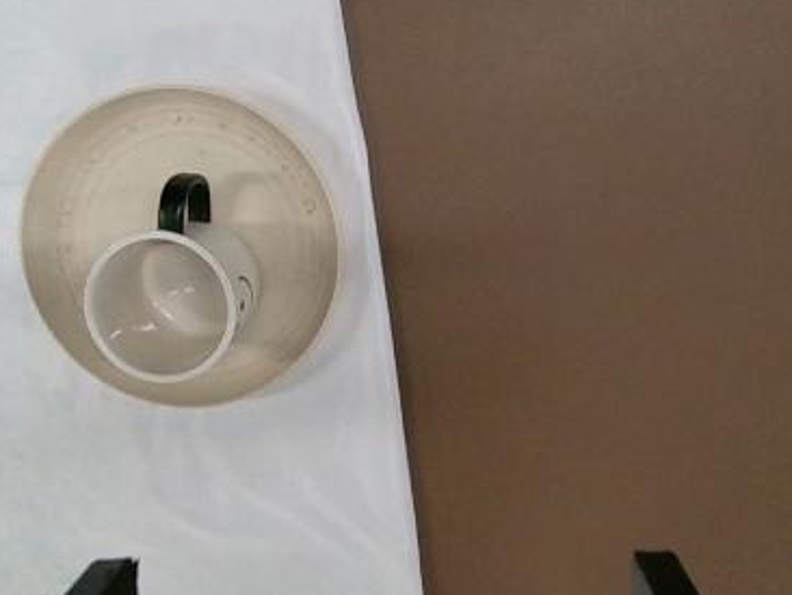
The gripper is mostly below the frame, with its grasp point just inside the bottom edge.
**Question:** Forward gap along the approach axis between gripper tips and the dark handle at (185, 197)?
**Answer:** 375 mm.

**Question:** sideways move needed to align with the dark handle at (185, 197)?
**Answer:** Left by 148 mm.

